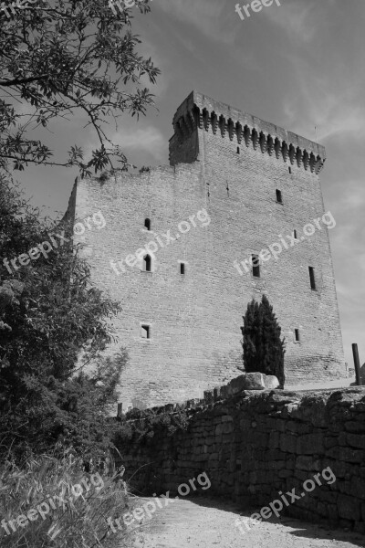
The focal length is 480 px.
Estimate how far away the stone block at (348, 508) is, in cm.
487.5
